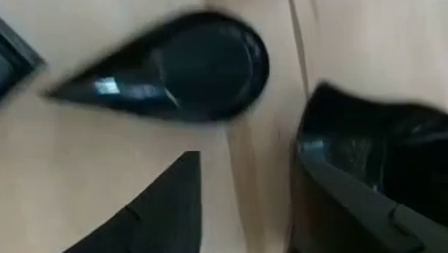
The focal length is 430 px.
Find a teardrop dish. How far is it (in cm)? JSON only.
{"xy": [176, 66], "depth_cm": 17.6}
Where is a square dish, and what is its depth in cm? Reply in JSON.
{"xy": [382, 162], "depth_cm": 19.3}
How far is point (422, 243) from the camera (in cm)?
6.2
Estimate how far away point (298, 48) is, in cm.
21.0
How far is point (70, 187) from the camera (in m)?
0.17
